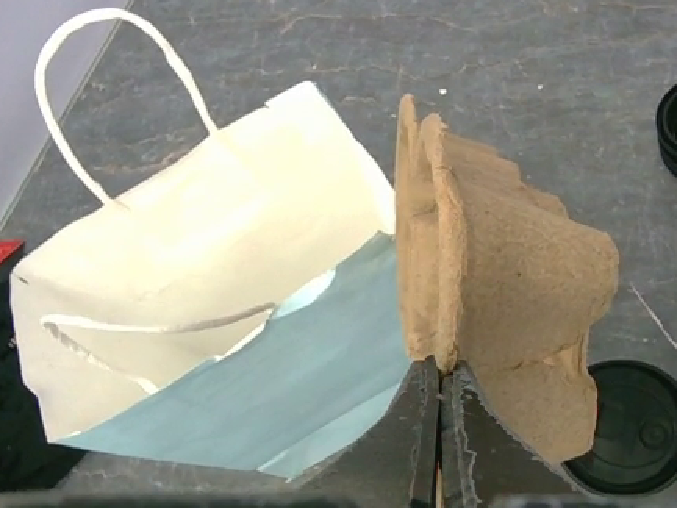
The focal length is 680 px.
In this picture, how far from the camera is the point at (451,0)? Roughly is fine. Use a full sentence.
The camera sees the point at (451,0) at a depth of 0.73 meters.
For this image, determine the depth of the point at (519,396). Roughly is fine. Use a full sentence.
The depth at the point at (519,396) is 0.16 meters.
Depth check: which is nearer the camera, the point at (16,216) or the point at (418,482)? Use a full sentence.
Between the point at (16,216) and the point at (418,482), the one closer to the camera is the point at (418,482).
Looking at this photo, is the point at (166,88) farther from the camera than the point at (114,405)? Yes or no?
yes
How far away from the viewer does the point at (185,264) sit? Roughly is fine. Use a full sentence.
Looking through the camera, the point at (185,264) is about 0.44 meters away.
